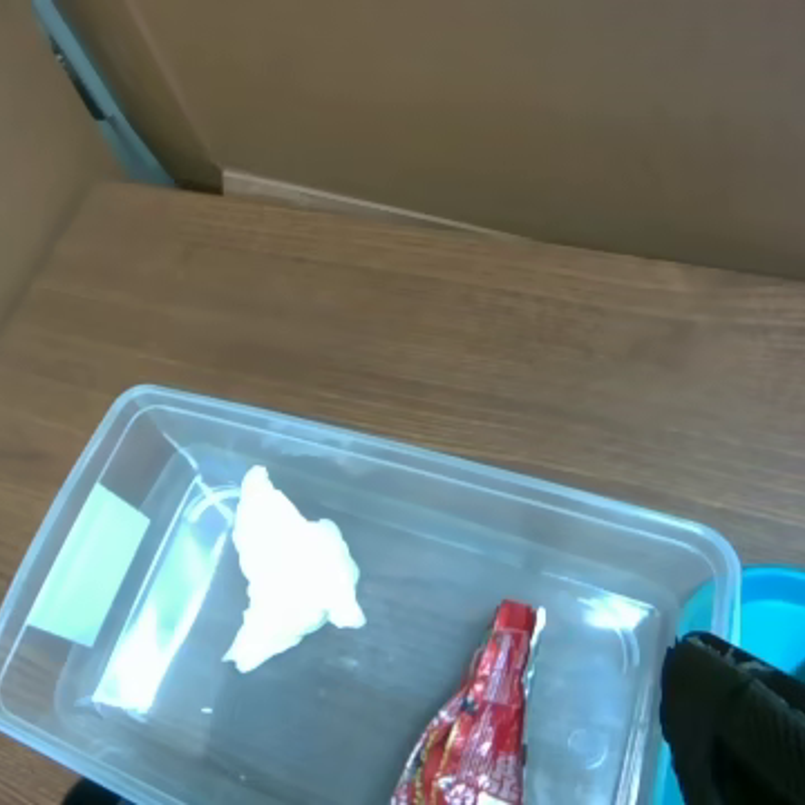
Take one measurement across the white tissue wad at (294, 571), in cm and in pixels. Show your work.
Physical span: about 6.5 cm
Opposite edges: (239, 568), (357, 576)
Span in pixels = sqrt((357 - 239)^2 + (576 - 568)^2) = 118 px
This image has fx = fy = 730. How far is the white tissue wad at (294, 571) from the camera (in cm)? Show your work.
Distance = focal length * physical span / span in pixels = 730 * 6.5 / 118 = 40.2 cm
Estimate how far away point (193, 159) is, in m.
0.68
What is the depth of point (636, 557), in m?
0.34
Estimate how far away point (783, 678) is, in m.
0.08
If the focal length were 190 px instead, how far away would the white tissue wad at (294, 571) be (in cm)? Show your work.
Distance = focal length * physical span / span in pixels = 190 * 6.5 / 118 = 10.5 cm
